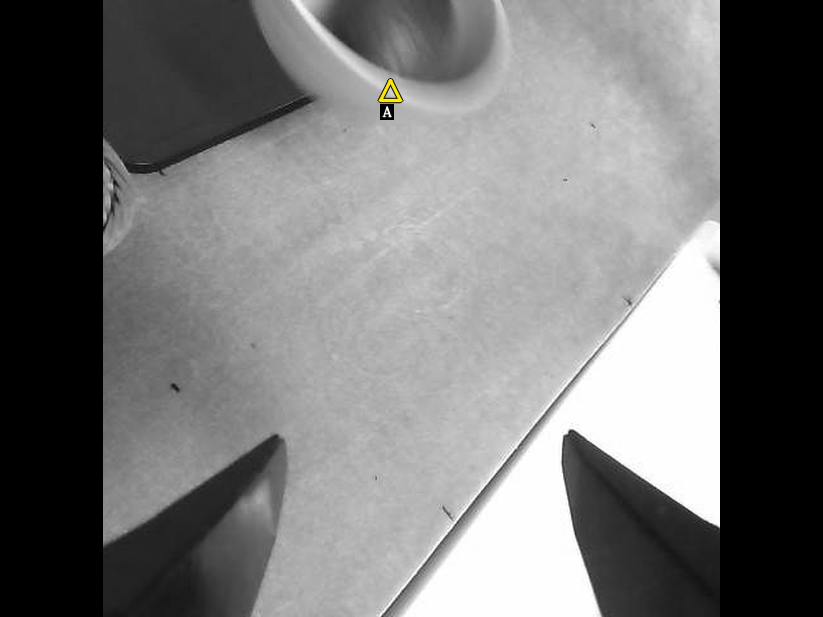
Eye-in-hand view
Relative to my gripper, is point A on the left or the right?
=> Left
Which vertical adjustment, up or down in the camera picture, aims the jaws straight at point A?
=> Up
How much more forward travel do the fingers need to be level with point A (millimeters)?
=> 143 millimetres
